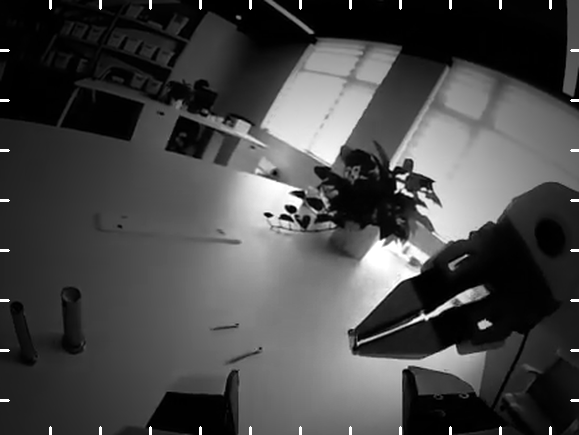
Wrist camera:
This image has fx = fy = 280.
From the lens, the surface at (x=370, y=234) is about 0.81 m away.
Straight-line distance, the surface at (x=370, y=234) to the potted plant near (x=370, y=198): 0.11 m.
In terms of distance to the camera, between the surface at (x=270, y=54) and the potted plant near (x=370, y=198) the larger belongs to the surface at (x=270, y=54).
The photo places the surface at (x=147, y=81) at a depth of 4.12 m.
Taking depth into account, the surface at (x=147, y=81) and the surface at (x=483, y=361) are 5.55 m apart.
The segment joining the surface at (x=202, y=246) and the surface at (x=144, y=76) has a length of 5.05 m.
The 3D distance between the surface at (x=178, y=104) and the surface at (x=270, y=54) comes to 2.61 m.
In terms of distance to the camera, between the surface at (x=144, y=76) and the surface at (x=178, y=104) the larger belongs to the surface at (x=144, y=76).
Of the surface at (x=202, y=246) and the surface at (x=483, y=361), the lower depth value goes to the surface at (x=202, y=246).
